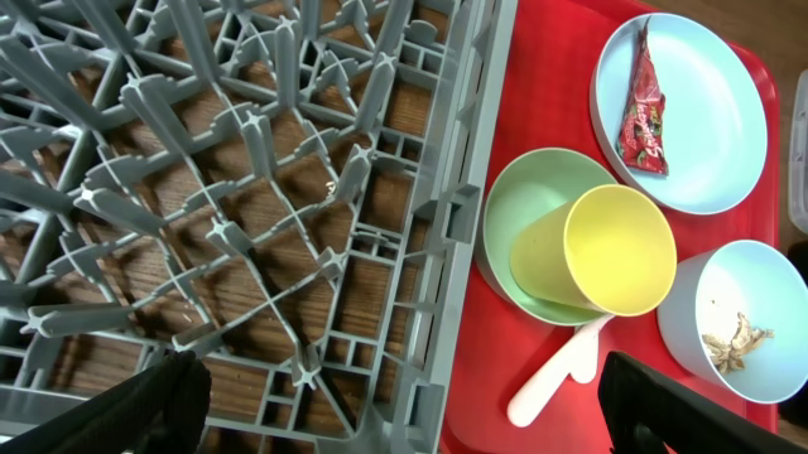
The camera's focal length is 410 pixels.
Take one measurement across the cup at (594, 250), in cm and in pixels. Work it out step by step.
Physical size ≈ 7.3 cm
Edges: (583, 306), (609, 184)
Apparent size = √((609 − 583)² + (306 − 184)²) = 125 px
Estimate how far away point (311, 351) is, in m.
0.25
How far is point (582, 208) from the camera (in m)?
0.25
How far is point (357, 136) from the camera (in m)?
0.29
